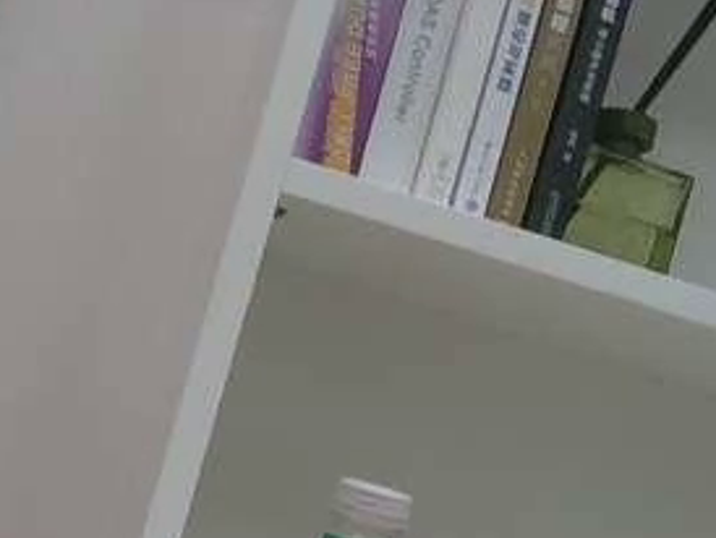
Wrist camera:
### Depth of the spot at pixel (x=359, y=131) from the viewer?
Approximately 57.0 cm.

### camera to the spot at pixel (x=90, y=299) longer than camera to the spot at pixel (x=573, y=147)?
yes

### What is the depth value of the spot at pixel (x=685, y=296)?
Depth: 53.5 cm.

### Report the depth value at the spot at pixel (x=56, y=494).
69.7 cm, roughly.

